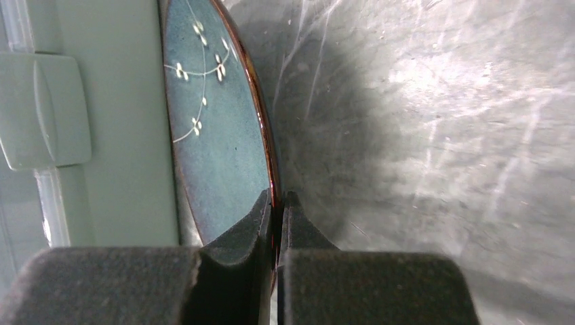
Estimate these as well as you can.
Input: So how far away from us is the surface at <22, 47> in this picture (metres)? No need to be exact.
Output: approximately 0.22 metres
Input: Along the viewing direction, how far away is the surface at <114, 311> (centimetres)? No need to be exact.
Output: approximately 3 centimetres
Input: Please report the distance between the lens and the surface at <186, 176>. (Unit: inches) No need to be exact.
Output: approximately 11 inches
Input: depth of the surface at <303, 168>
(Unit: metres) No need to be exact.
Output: approximately 0.19 metres
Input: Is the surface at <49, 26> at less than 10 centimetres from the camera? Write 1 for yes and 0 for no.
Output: 0
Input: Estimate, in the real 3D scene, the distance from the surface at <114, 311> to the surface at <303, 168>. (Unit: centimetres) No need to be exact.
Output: approximately 16 centimetres
